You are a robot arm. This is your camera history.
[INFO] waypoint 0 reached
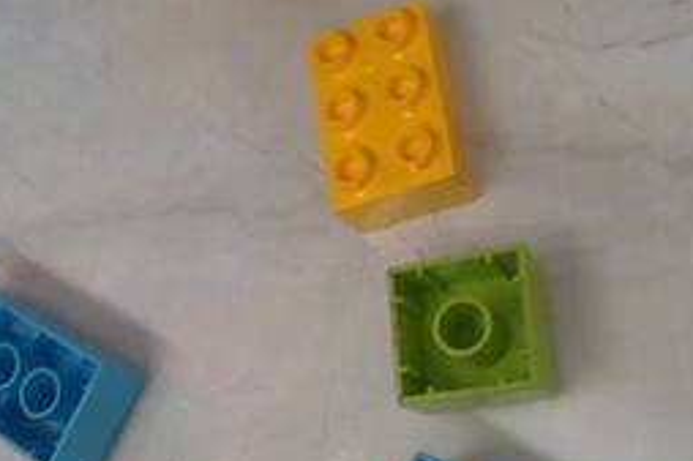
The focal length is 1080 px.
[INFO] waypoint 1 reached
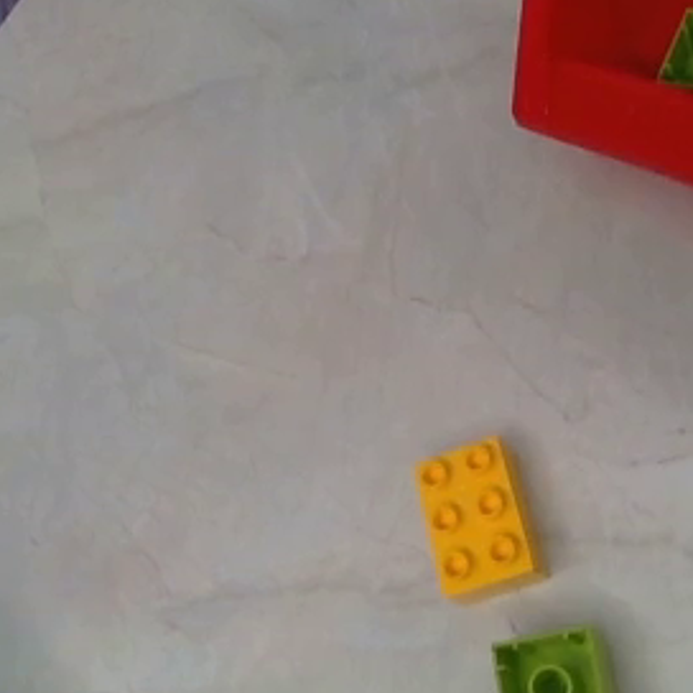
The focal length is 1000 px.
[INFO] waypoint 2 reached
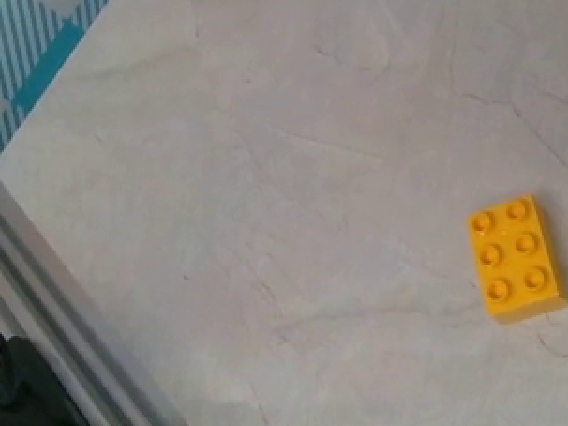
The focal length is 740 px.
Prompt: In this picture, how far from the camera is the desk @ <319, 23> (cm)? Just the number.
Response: 45.4

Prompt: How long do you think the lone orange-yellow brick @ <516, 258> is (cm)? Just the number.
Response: 5.0

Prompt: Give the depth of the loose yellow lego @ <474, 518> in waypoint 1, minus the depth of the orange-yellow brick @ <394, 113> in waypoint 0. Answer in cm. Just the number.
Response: 7.3

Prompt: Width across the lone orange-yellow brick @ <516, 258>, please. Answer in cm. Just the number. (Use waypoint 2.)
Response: 3.3

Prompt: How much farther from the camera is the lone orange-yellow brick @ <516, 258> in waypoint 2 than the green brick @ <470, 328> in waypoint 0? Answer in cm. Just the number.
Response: 7.1

